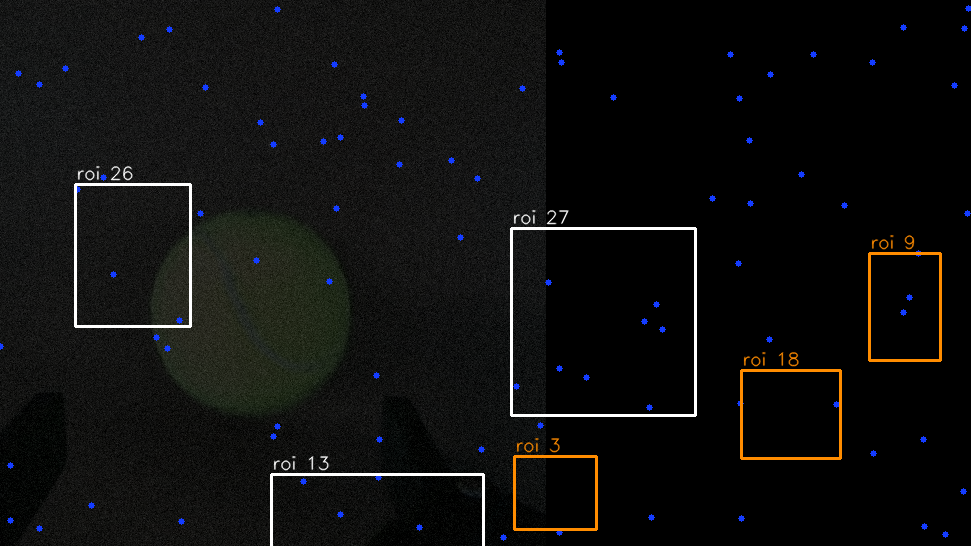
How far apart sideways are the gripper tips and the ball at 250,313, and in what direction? Estimate: 0.7 centimetres right.
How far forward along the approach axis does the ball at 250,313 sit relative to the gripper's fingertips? Roughly 1.0 centimetres.
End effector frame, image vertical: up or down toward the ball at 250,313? Move up in the image.
